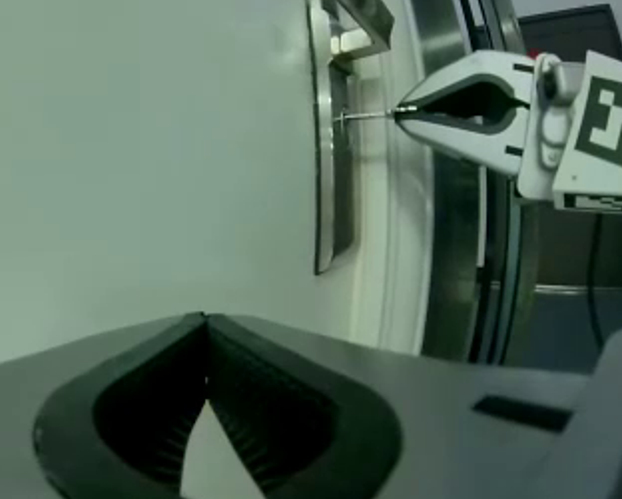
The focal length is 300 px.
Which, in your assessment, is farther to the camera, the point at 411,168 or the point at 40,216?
the point at 411,168

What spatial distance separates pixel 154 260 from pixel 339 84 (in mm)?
227

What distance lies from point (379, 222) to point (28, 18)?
13.17 inches

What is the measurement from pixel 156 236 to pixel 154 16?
11.6 cm

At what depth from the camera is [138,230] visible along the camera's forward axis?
0.124m

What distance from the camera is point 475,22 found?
3.566 feet

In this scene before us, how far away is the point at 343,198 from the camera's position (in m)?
0.283

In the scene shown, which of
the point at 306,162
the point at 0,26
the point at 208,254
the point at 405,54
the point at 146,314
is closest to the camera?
the point at 0,26

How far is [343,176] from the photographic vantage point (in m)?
0.279

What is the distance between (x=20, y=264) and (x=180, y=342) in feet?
0.228

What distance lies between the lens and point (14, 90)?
0.064 m

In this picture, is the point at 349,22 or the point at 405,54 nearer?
the point at 349,22

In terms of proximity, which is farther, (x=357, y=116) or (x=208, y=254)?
(x=357, y=116)

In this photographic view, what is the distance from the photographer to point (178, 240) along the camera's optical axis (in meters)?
0.145

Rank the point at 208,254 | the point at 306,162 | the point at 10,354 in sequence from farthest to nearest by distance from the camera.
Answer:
1. the point at 306,162
2. the point at 208,254
3. the point at 10,354

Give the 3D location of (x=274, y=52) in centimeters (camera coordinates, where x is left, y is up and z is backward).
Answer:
(2.0, 14.3, -19.2)

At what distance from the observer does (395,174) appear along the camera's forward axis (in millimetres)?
337

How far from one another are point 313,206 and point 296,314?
88mm

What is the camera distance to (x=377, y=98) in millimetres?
310

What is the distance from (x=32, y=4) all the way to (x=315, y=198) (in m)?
0.235

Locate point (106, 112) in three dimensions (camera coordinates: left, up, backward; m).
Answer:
(0.086, 0.056, -0.099)

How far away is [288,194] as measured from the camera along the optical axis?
22.3 centimetres

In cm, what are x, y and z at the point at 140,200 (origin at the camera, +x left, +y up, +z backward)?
(7.7, 2.0, -12.2)
